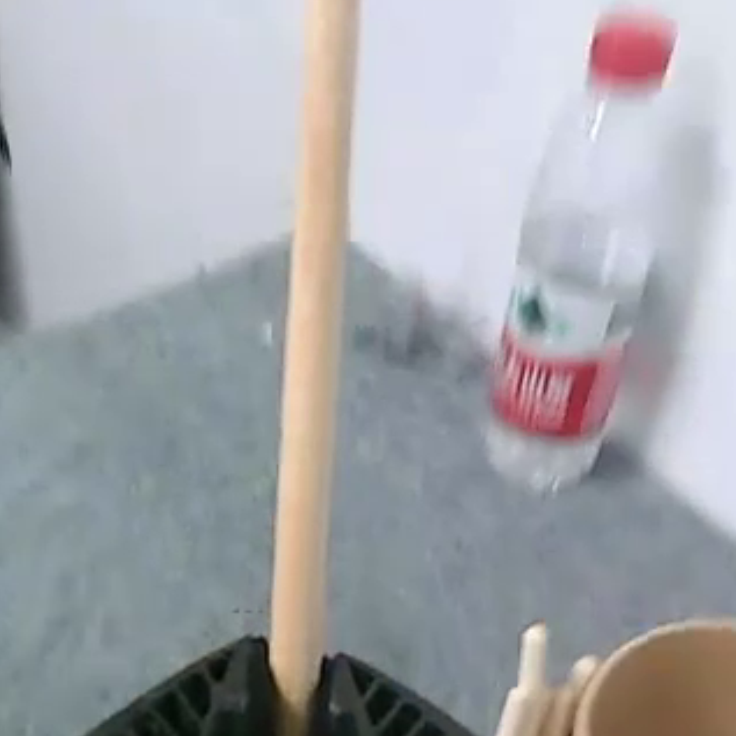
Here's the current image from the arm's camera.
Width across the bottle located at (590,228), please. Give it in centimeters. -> Roughly 6.1 cm.
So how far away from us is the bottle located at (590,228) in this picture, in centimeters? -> Roughly 47.3 cm from the viewpoint.
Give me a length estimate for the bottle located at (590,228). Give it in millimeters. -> Roughly 234 mm at its longest.
